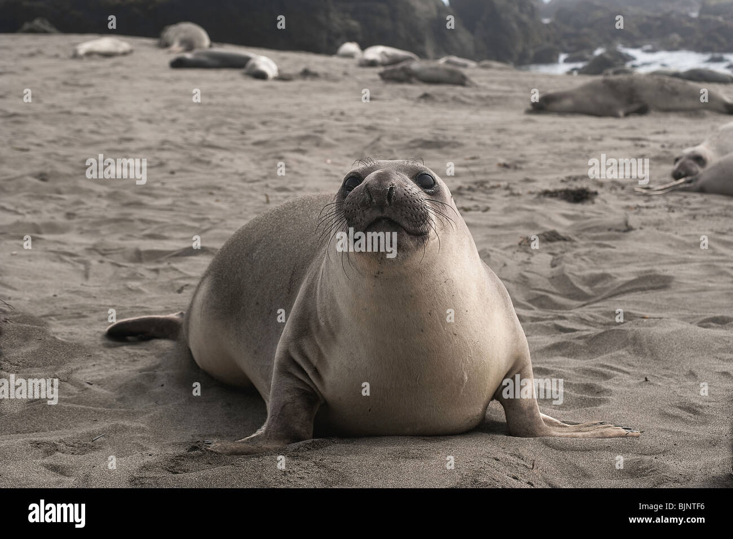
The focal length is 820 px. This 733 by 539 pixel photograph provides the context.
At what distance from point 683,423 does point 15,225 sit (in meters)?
4.58

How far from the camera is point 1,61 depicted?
1383cm

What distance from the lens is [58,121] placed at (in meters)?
9.24

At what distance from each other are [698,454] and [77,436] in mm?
2062

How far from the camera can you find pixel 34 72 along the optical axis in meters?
12.8

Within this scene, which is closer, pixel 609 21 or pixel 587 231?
pixel 587 231

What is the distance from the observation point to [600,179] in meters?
7.26

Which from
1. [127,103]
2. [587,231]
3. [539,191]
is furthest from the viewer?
[127,103]

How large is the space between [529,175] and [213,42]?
55.1 ft

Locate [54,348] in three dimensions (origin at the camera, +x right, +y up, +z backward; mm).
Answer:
(-1428, -362, -3768)

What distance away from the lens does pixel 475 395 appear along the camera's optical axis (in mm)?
2697

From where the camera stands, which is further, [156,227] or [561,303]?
[156,227]

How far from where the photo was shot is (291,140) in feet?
28.9

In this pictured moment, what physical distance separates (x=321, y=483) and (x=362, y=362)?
445 millimetres

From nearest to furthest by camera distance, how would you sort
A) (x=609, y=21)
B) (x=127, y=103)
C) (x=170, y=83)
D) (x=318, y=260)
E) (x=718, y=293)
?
(x=318, y=260) < (x=718, y=293) < (x=127, y=103) < (x=170, y=83) < (x=609, y=21)

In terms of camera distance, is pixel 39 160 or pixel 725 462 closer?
pixel 725 462

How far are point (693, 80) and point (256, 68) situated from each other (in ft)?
28.6

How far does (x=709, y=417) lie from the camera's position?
9.38 ft

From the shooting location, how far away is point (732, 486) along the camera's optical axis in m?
2.20

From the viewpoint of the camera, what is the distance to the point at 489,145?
8.80 metres

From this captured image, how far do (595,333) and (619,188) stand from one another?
3495mm

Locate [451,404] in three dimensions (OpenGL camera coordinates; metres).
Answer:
(0.28, -0.43, -2.65)

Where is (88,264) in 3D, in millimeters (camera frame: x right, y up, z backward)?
(-1708, 31, -5055)
